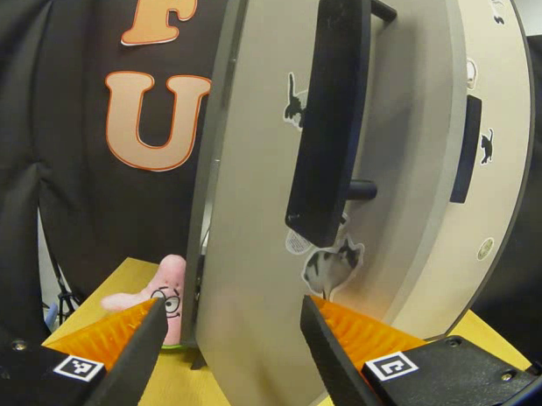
depth of the point at [118, 99]
Report lengths in centimetres.
Answer: ~66.7 cm.
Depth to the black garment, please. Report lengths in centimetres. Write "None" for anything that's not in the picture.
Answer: None
